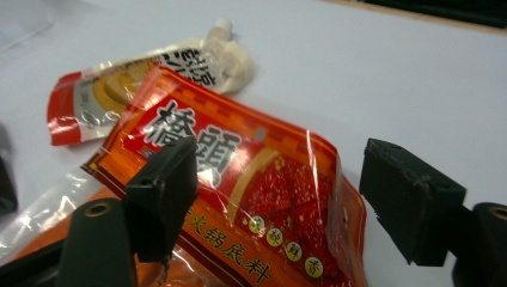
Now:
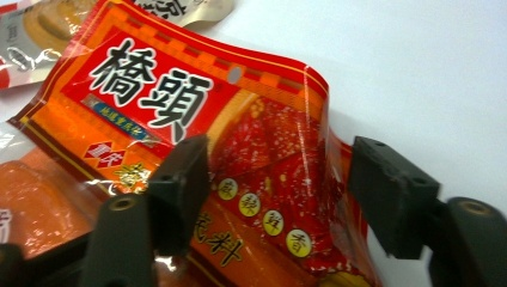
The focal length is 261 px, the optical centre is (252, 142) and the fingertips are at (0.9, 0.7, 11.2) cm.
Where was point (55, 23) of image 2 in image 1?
[117, 91]
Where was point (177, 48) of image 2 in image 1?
[212, 109]
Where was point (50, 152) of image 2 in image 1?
[118, 193]
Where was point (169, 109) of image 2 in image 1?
[207, 159]
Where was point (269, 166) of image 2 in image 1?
[290, 208]
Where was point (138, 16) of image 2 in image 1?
[180, 83]
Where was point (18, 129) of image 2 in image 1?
[89, 174]
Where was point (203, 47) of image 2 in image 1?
[233, 109]
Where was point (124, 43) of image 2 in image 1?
[170, 104]
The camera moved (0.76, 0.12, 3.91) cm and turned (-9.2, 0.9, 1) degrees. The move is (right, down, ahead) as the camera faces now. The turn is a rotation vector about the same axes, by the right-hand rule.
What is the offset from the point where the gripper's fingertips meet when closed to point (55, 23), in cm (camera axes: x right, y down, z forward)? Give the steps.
In image 1: (117, 91)
Lens distortion: small
With the camera's turn undone = (117, 91) rotated by (9.2, -0.9, -1) degrees = (104, 48)
Disparity in x = 104 − 55 = 49 px
Pixels from centre = 104 − 252 = -148 px
Depth = (focal length × move right − pixels from centre × move ahead) / disparity = (261 × 0.76 − (-148) × 3.91) / 49 = (198.36 − (-578.68)) / 49 = 777.04 / 49 = 15.9 cm
Right of the camera ≈ -12.2 cm
Down from the camera ≈ -7.4 cm
From the fingertips = (right, down, depth) − fingertips = (-12.2, -7.4, 15.9) − (0.9, 0.7, 11.2) = (-13.1, -8.1, 4.7) cm
Would closing now pinch that exact spot? no
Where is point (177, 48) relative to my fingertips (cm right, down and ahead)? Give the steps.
In image 1: (212, 109)
Lens distortion: small
With the camera's turn undone = (212, 109) rotated by (9.2, -0.9, -1) degrees = (205, 66)
Disparity in x = 205 − 177 = 28 px
Pixels from centre = 205 − 252 = -47 px
Depth = (focal length × move right − pixels from centre × move ahead) / disparity = (261 × 0.76 − (-47) × 3.91) / 28 = (198.36 − (-183.77)) / 28 = 382.13 / 28 = 13.6 cm
Right of the camera = (x − centre x) × depth / focal length = (177 − 252) × 13.6 / 261 = -3.9 cm
Down from the camera = (y − centre y) × depth / focal length = (48 − 142) × 13.6 / 261 = -4.9 cm
From the fingertips = (right, down, depth) − fingertips = (-3.9, -4.9, 13.6) − (0.9, 0.7, 11.2) = (-4.8, -5.6, 2.4) cm
Would closing now pinch that exact spot? no
